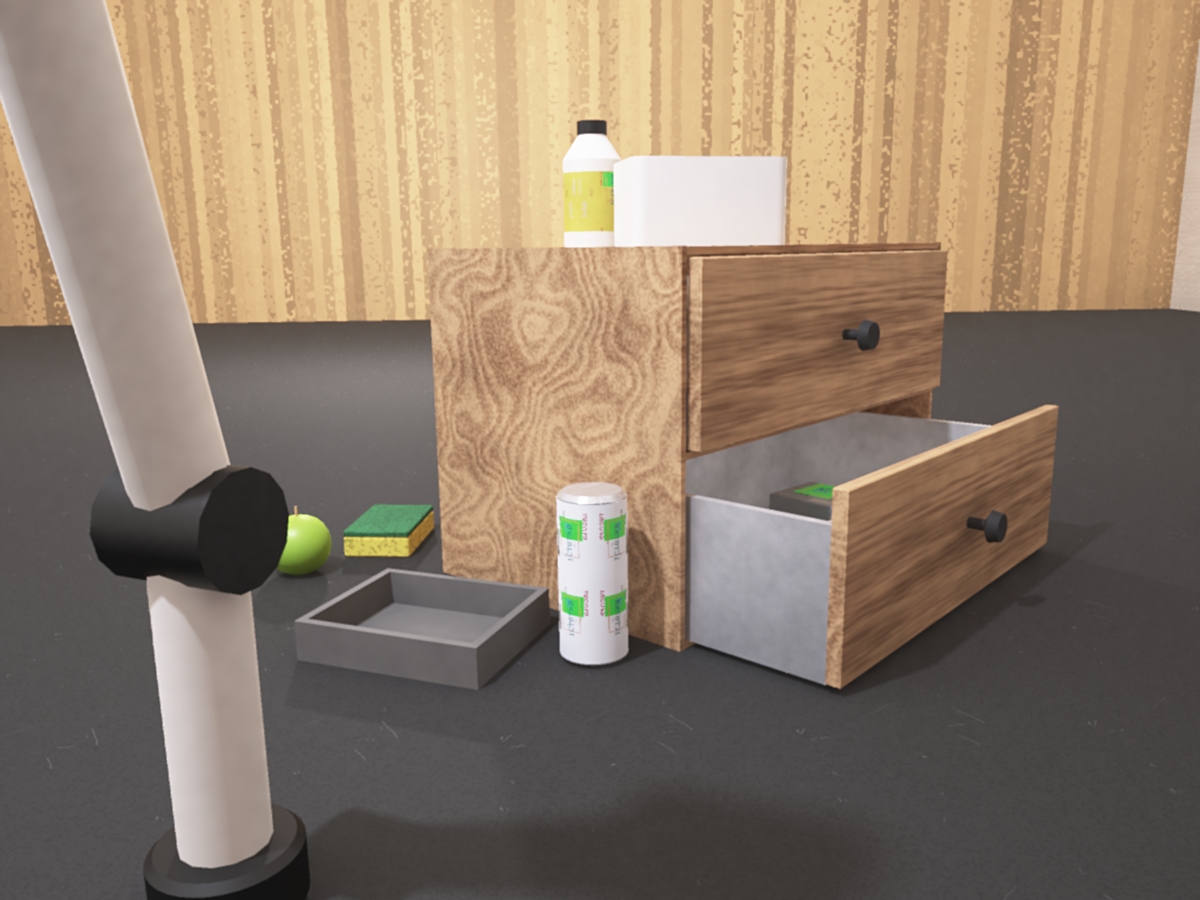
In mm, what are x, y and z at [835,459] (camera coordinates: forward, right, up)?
(1122, 277, -11)

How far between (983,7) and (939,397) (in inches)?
116.11

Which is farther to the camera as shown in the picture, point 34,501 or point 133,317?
point 34,501

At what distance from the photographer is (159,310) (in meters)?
0.378

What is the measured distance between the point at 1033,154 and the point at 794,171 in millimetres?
1066

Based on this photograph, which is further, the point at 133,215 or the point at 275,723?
the point at 275,723

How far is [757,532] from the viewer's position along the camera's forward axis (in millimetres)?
697

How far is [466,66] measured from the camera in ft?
13.449

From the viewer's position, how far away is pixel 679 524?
0.731 m

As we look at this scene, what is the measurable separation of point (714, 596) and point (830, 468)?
0.445m

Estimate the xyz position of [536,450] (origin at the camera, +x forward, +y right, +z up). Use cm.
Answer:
(82.5, -5.5, 0.0)

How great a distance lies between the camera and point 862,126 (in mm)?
4194

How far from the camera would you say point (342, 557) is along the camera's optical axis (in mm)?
993

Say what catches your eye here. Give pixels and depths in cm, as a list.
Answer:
- bottle [589,187]: 93.0 cm
- bin [700,201]: 82.0 cm

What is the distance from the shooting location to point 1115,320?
3.782 metres

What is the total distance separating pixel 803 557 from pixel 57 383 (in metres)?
2.252

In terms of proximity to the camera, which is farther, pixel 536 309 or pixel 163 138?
pixel 163 138

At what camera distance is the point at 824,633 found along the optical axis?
673 millimetres
